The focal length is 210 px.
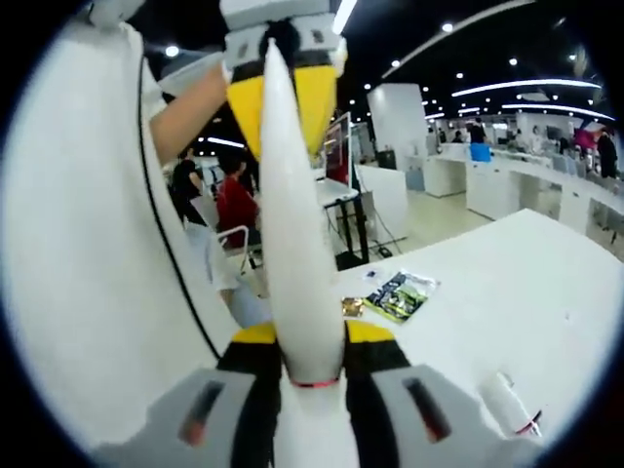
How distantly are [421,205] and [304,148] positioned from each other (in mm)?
3376

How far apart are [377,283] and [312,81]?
46.7cm

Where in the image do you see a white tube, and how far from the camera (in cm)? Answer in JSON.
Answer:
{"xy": [293, 223], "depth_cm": 7.1}

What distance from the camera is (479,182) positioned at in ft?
6.434

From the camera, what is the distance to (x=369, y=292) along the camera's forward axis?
447mm

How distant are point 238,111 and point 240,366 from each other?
0.106m

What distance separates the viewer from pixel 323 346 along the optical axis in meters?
0.072

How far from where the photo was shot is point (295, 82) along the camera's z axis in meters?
0.074

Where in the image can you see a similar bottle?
[511, 402]

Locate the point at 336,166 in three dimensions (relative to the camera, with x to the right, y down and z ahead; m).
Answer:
(0.082, -0.229, 0.685)

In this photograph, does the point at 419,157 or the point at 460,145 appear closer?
the point at 460,145

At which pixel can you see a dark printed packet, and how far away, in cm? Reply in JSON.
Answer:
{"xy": [400, 292], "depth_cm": 41.5}

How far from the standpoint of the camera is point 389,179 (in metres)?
1.854

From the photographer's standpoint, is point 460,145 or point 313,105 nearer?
point 313,105

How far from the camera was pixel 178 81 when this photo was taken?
5.091ft

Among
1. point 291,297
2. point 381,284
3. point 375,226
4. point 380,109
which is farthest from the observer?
point 380,109

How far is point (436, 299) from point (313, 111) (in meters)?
0.432

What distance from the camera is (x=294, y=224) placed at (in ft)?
0.234

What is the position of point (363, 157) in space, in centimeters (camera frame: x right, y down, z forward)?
(125.1, -186.9, 479.1)

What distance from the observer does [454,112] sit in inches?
146.45
